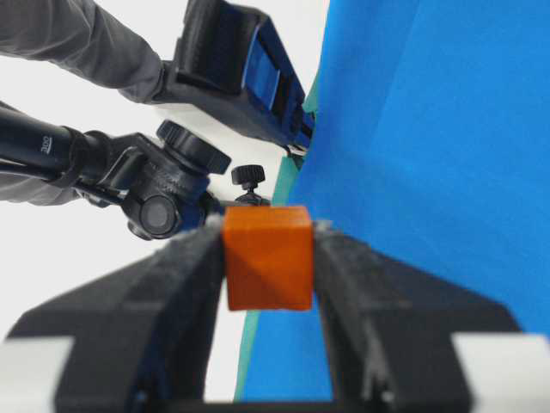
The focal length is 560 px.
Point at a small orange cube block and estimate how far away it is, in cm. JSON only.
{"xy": [268, 241], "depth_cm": 14.7}
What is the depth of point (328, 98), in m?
0.413
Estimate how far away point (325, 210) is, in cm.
42.0
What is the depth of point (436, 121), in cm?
40.7
